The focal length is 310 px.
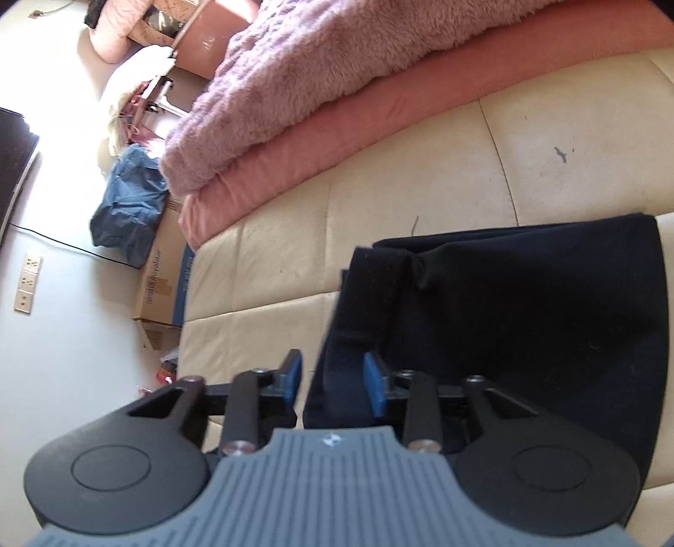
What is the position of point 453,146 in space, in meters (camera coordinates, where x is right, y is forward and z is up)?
(0.108, 0.253, 0.125)

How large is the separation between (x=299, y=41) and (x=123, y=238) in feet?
3.80

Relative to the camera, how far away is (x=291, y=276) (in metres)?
0.36

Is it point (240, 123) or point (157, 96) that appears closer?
point (240, 123)

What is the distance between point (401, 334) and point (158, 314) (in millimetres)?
1139

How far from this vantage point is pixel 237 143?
16.66 inches

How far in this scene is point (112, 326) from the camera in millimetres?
1140

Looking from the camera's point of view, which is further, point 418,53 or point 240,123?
point 240,123

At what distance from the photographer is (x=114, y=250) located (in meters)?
1.20

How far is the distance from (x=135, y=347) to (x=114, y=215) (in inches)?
23.96

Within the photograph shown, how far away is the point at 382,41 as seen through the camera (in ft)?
0.82

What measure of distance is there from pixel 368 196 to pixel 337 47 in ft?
0.59

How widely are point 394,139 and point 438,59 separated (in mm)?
109

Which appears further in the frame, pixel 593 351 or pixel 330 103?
pixel 330 103

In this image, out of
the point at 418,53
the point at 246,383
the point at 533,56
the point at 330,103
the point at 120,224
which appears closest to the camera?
the point at 246,383

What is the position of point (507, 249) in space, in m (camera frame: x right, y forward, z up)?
(0.090, 0.145, 0.017)

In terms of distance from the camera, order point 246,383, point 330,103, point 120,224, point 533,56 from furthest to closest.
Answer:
point 120,224 → point 330,103 → point 533,56 → point 246,383

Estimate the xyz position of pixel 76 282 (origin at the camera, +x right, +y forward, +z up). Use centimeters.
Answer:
(-116.9, 104.0, -0.3)

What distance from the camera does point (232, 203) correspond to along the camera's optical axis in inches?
20.17

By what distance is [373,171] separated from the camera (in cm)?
31.7

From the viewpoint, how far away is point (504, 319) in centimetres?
14.9

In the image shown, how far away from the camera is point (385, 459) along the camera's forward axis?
0.05m

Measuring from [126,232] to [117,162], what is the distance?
0.38 m
